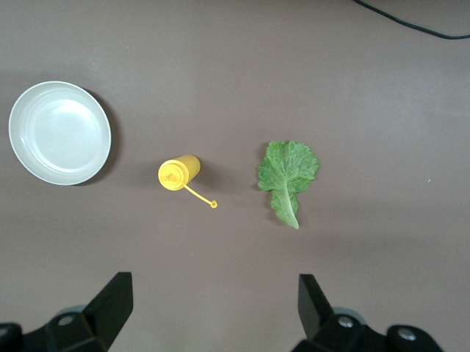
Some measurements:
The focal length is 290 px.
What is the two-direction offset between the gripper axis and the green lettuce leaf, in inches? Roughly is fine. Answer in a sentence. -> In the plane at right angles to the fingers, the tool must move to align with the green lettuce leaf by 5 in right and 1 in up.
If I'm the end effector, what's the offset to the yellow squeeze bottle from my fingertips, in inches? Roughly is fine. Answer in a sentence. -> The move that takes the tool tip to the yellow squeeze bottle, in its own frame, is 3 in left, 1 in up and 11 in forward.
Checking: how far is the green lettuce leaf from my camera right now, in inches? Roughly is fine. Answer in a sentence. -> The range from the camera to the green lettuce leaf is 22 in.
